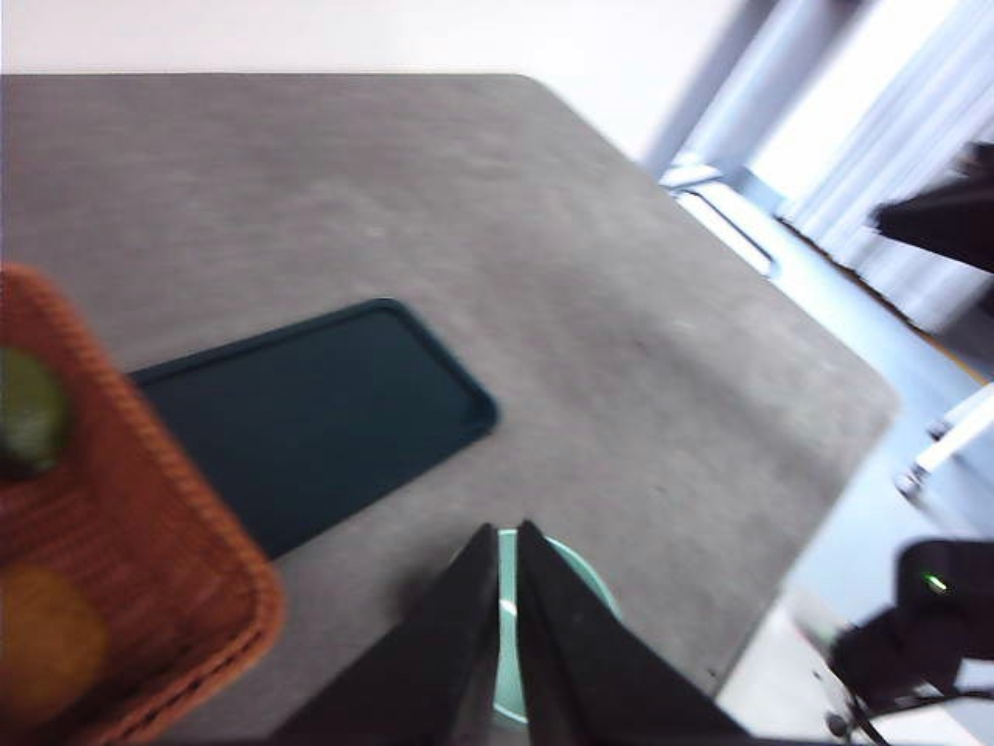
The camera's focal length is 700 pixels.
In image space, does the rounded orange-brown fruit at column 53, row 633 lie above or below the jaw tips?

In the photo, the rounded orange-brown fruit at column 53, row 633 is below the jaw tips.

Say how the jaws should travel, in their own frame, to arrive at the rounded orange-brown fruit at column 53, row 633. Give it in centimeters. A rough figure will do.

Move 20 centimeters left, 15 centimeters down and 15 centimeters forward.

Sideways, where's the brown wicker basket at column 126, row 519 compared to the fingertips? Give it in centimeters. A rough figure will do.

About 21 centimeters left, I think.

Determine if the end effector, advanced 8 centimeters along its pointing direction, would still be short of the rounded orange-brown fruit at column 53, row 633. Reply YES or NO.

YES

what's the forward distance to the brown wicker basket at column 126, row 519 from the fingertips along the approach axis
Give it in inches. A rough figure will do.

Something like 9 inches.

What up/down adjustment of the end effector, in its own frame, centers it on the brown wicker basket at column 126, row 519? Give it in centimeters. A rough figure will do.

The up/down offset of the brown wicker basket at column 126, row 519 from the tool axis, in the end effector's frame, is 14 centimeters down.

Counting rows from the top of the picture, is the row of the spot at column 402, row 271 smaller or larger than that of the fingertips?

The row number is smaller for the spot at column 402, row 271.

